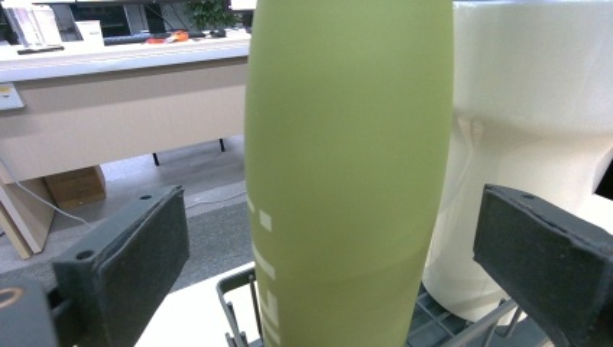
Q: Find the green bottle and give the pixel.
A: (347, 180)
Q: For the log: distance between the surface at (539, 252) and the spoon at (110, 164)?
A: no spoon visible
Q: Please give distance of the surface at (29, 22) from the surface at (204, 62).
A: 619 mm
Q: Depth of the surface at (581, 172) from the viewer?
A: 147 mm
